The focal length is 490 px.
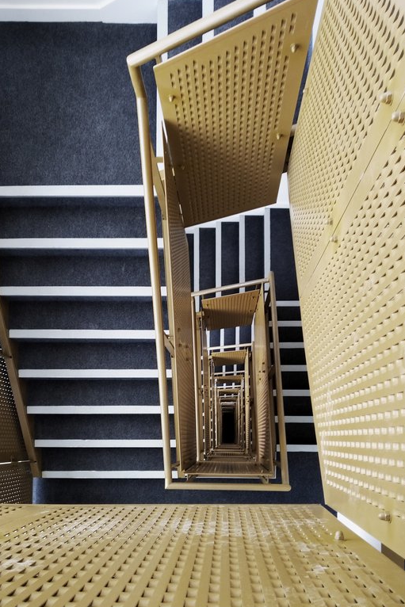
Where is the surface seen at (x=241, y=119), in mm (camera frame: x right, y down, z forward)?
(166, -792, 2145)

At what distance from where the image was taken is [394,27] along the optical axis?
3.05 ft

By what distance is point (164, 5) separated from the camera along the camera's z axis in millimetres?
3841

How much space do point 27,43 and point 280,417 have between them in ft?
11.0

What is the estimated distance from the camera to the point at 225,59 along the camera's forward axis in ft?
5.99

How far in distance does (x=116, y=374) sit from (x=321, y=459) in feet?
7.33

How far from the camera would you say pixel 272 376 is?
4.01m

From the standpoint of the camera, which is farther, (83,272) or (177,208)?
(83,272)

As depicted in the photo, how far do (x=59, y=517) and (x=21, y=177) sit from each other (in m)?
2.90

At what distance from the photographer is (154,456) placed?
401 cm

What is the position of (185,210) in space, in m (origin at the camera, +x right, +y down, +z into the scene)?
(-0.11, -0.59, 3.16)

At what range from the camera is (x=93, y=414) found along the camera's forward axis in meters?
3.86

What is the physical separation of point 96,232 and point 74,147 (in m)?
0.64

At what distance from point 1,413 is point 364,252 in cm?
303

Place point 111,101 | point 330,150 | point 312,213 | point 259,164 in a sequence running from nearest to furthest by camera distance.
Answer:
point 330,150
point 312,213
point 259,164
point 111,101

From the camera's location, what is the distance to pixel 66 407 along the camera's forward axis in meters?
3.78

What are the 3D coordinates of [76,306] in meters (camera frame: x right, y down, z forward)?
(-0.97, 0.02, 3.77)

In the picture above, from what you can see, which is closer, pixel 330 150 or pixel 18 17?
pixel 330 150

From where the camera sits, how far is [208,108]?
208 centimetres

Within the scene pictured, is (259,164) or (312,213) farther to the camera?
(259,164)

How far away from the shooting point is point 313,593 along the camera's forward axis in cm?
71

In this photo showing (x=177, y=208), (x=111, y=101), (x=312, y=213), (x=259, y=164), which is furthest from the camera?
(x=111, y=101)

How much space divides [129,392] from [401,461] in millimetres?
3211
